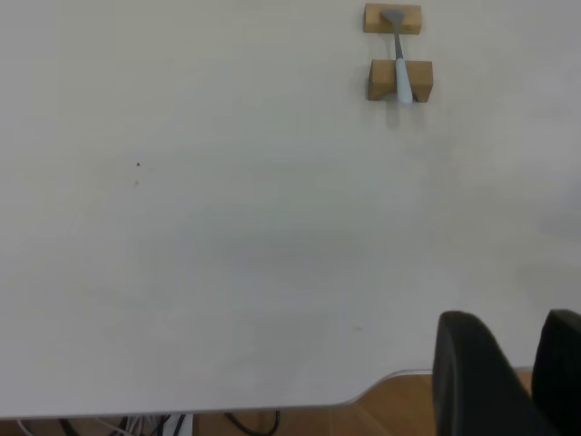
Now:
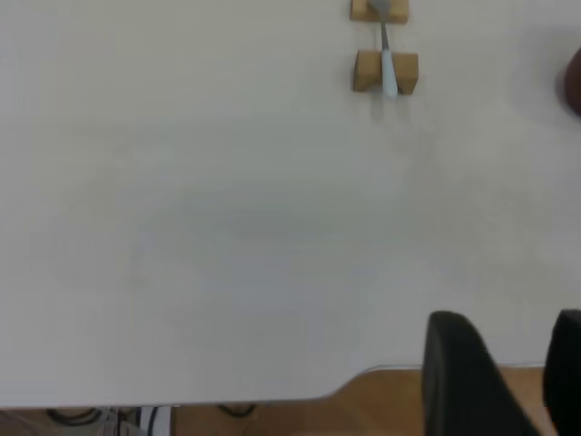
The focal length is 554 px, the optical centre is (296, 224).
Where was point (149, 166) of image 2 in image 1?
[169, 178]
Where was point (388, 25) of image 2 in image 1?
[401, 35]
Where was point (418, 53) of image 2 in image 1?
[432, 61]
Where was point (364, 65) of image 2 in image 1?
[378, 75]
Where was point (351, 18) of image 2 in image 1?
[365, 30]
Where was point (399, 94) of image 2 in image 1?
[414, 101]
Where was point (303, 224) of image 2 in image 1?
[321, 231]
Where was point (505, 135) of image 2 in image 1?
[522, 139]
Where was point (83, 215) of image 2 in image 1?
[106, 227]
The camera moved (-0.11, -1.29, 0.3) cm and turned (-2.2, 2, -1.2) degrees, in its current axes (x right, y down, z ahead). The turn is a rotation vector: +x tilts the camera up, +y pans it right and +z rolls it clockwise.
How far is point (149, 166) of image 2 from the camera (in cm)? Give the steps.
In image 1: (169, 178)
Lens distortion: small
With the camera's turn undone = (169, 178) rotated by (2.2, -2, 1.2) degrees = (149, 153)
Shift in y = 153 − 166 = -13 px
Pixels from centre = 153 − 224 = -71 px
Depth = (focal length × move down − pixels from centre × move ahead) / shift = (554 × (-1.29) − (-71) × 0.3) / (-13) = (-714.66 − (-21.3)) / (-13) = -693.36 / (-13) = 53.3 cm
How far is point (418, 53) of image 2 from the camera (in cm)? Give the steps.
In image 1: (432, 61)
Lens distortion: small
With the camera's turn undone = (432, 61) rotated by (2.2, -2, 1.2) degrees = (417, 42)
Shift in y = 42 − 53 = -11 px
Pixels from centre = 42 − 224 = -182 px
Depth = (focal length × move down − pixels from centre × move ahead) / shift = (554 × (-1.29) − (-182) × 0.3) / (-11) = (-714.66 − (-54.6)) / (-11) = -660.06 / (-11) = 60.0 cm
